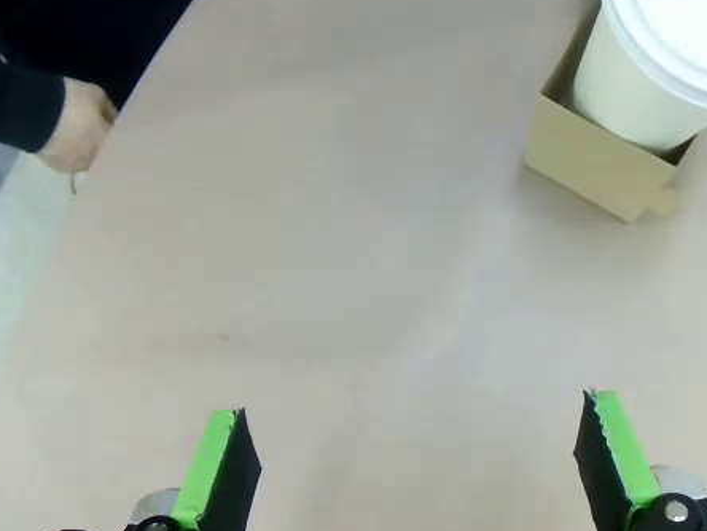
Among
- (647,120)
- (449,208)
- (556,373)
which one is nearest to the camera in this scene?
(647,120)

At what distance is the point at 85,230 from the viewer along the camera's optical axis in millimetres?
422

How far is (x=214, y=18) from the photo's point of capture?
0.458 meters

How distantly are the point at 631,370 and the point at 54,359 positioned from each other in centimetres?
40.6

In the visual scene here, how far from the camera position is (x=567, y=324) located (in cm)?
33.9

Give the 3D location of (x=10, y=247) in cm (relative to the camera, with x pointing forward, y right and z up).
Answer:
(155.3, -105.2, 5.3)

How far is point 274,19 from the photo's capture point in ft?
1.459

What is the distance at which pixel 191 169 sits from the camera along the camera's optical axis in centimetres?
41.8

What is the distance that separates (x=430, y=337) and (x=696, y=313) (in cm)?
17.4

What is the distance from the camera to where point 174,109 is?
437mm

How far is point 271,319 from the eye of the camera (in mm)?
375

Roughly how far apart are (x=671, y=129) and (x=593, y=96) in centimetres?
4.5

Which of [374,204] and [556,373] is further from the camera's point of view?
[374,204]

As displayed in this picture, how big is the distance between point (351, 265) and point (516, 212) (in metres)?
0.113

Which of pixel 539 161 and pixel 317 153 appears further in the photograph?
pixel 317 153

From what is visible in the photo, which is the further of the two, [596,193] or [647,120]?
[596,193]

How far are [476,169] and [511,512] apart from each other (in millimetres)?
222

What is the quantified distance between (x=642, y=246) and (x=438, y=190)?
0.140 m

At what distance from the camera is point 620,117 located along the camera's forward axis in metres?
0.252

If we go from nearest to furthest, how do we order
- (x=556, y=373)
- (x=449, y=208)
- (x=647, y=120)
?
(x=647, y=120) < (x=556, y=373) < (x=449, y=208)

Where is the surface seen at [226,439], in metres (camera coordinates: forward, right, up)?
(0.134, -0.031, -0.042)

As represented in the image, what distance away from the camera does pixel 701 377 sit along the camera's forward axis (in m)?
0.312

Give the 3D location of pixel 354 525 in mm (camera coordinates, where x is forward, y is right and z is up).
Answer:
(330, -2, -159)
